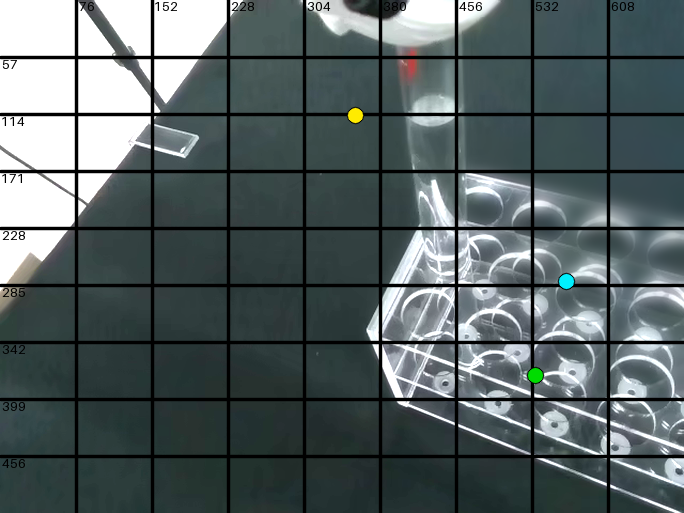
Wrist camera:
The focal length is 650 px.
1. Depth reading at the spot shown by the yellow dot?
396 millimetres
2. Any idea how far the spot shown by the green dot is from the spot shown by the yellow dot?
193 millimetres
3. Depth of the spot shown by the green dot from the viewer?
284 millimetres
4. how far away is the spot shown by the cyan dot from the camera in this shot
304 millimetres
